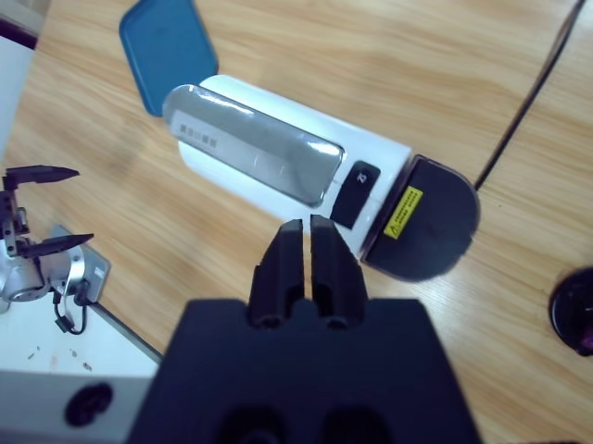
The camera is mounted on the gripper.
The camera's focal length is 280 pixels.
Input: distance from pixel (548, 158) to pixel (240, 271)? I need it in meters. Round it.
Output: 0.47 m.
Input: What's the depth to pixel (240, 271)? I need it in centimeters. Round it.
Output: 48 cm.
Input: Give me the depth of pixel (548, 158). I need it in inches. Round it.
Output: 13 in.
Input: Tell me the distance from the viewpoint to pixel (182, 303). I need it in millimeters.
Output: 521 mm.
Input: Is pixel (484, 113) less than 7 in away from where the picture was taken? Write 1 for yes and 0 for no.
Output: 0
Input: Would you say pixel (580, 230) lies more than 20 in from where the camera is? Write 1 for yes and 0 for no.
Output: 0
